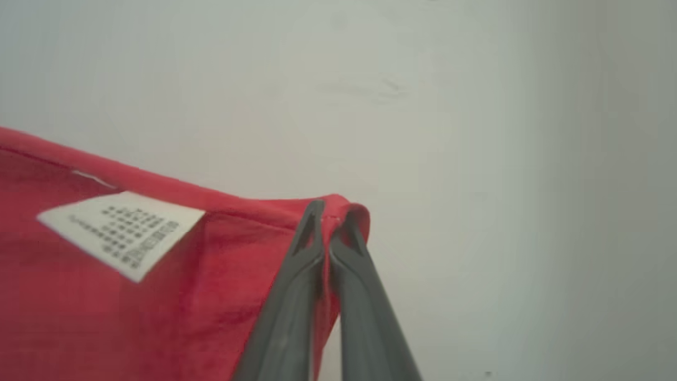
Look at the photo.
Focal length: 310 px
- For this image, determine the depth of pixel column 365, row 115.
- Pixel column 365, row 115 has a depth from the camera of 337 mm.
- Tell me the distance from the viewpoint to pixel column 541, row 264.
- The distance between the lens and pixel column 541, row 264 is 324 mm.
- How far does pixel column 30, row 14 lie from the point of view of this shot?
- The z-distance from the camera to pixel column 30, row 14 is 337 mm.
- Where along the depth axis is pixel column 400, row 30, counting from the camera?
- Pixel column 400, row 30 appears at a camera distance of 345 mm.
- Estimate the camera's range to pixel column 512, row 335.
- Pixel column 512, row 335 is at a depth of 319 mm.
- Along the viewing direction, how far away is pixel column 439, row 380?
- The distance between the lens and pixel column 439, row 380 is 311 mm.
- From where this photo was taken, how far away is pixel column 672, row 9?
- In camera coordinates, pixel column 672, row 9 has a depth of 319 mm.
